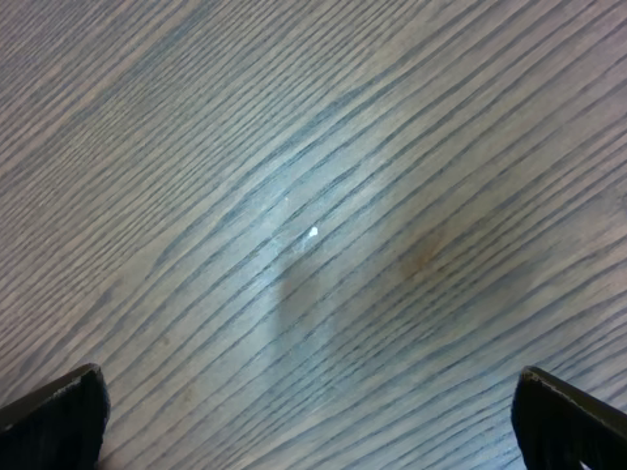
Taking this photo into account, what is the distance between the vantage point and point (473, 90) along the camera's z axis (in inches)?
7.93

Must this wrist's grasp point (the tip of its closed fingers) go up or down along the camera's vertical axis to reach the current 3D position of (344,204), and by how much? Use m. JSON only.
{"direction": "up", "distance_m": 0.050}

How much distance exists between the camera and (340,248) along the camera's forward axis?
8.42 inches

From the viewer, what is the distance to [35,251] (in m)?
0.238

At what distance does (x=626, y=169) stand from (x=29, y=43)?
0.314 meters

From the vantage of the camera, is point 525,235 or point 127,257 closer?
point 525,235

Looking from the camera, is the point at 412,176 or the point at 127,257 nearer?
the point at 412,176

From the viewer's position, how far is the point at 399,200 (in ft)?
0.685

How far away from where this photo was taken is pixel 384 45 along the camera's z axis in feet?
0.676

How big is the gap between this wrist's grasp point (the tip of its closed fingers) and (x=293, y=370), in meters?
0.131

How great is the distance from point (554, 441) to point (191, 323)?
0.184 metres

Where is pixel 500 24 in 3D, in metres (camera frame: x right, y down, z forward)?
(0.088, -0.099, 0.198)

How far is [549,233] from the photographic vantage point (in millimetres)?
200

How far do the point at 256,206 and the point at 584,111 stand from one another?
0.162m

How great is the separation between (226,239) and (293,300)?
4.7 centimetres

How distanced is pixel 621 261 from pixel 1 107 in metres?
0.333

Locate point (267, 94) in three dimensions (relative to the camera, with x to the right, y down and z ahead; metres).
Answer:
(-0.024, -0.072, 0.215)

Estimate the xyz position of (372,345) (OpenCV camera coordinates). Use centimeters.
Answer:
(3.0, 5.6, 21.4)

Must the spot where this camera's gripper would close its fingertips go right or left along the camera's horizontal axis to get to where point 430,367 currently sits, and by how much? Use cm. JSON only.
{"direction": "right", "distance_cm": 5.9}

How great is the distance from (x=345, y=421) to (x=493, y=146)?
0.155 meters

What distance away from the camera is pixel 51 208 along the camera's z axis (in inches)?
9.26

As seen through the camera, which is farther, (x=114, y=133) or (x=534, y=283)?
(x=114, y=133)

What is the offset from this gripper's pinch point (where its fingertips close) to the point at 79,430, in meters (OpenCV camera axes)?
(-0.046, 0.005, -0.011)

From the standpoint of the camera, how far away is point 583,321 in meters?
0.200

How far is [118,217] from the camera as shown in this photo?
230 millimetres
